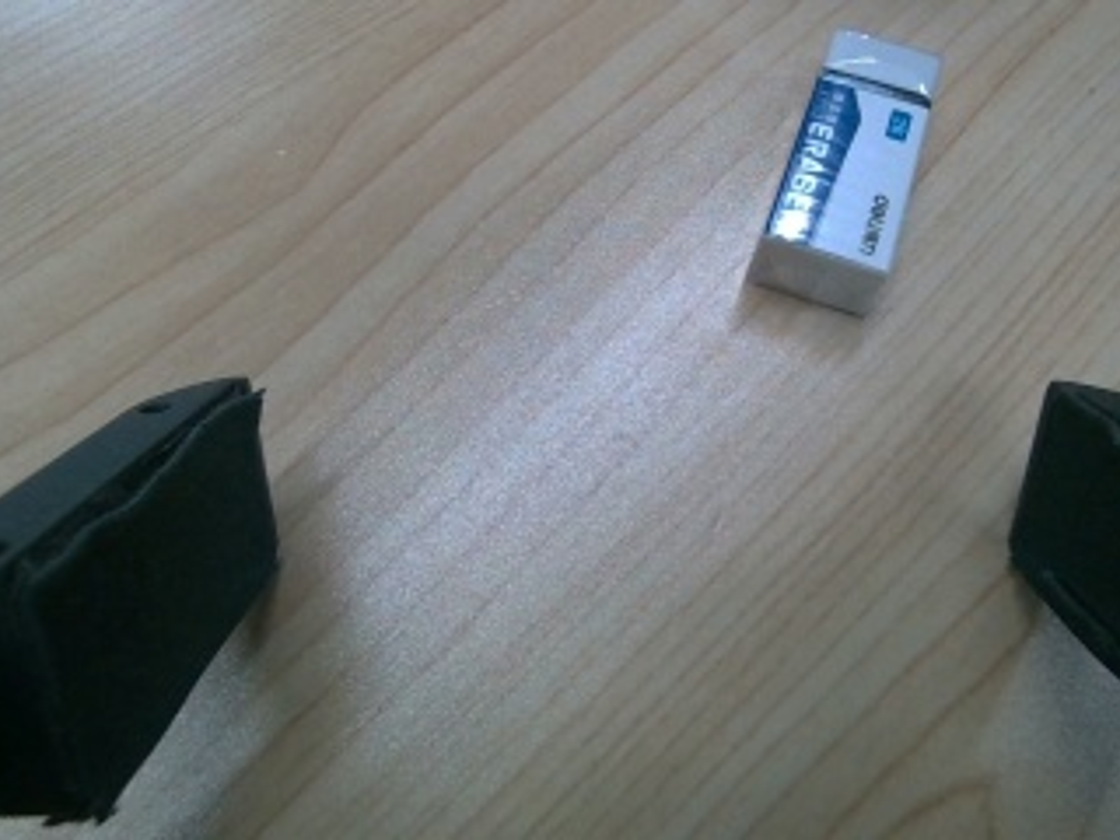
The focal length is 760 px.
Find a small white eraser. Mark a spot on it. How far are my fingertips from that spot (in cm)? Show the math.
Where the fingertips would meet: pixel (663, 433), depth ≈ 11.2 cm
Small white eraser: pixel (841, 166), depth ≈ 10.5 cm
Forward = object depth - fingertip depth = 10.5 - 11.2 = -0.7 cm
Right of the fingertips ≈ 2.4 cm
Down from the fingertips ≈ -3.7 cm
Total distance = √(forward² + right² + down²) = √((-0.7)² + 2.4² + (-3.7)²) = 4.5 cm
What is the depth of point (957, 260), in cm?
11.4
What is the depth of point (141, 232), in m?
0.113
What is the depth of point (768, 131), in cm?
12.3
